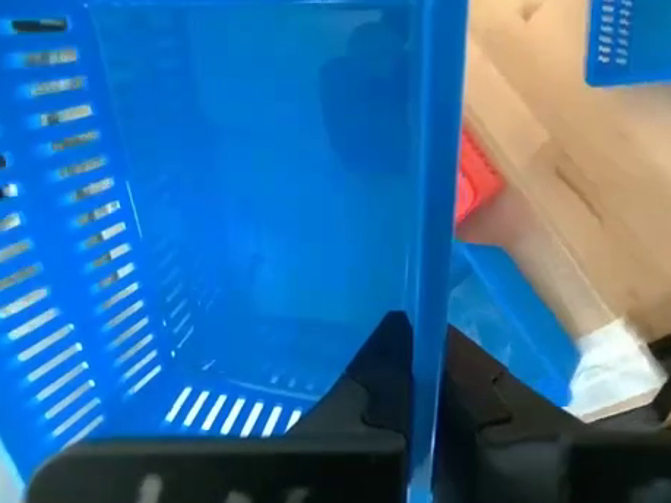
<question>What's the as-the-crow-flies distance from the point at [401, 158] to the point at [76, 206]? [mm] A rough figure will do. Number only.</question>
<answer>118</answer>
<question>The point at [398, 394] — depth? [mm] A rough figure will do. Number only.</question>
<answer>65</answer>
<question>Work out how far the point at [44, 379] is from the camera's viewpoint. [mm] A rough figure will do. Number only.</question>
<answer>170</answer>
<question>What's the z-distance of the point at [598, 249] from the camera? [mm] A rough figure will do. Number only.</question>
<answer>422</answer>
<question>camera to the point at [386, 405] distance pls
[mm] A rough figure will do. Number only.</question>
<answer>62</answer>
